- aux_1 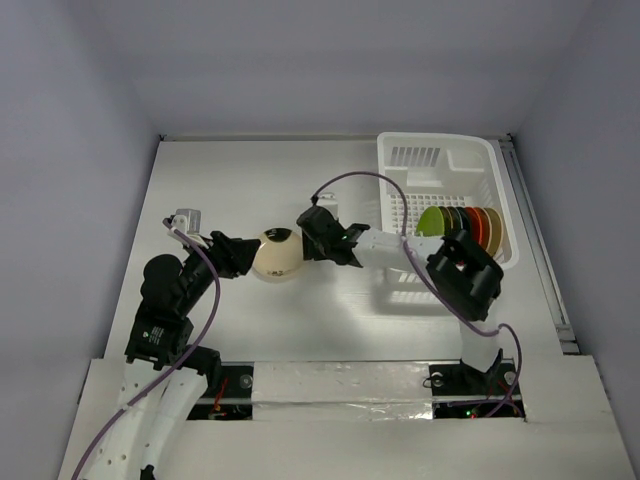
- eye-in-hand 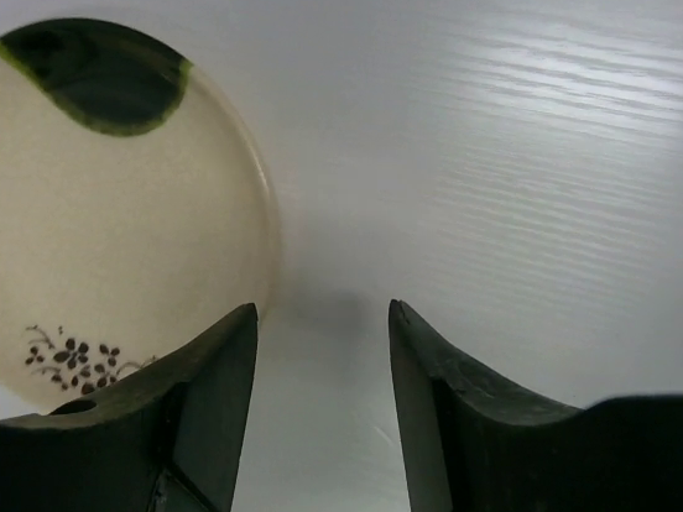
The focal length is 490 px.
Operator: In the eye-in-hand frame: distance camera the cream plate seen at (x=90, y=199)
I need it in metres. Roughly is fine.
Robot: 0.19
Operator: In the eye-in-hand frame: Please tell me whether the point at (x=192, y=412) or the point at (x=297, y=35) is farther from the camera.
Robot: point at (x=297, y=35)
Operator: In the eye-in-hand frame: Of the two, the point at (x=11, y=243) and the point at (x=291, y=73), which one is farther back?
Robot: point at (x=11, y=243)
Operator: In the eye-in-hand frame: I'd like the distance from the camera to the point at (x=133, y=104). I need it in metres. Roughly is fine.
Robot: 0.18
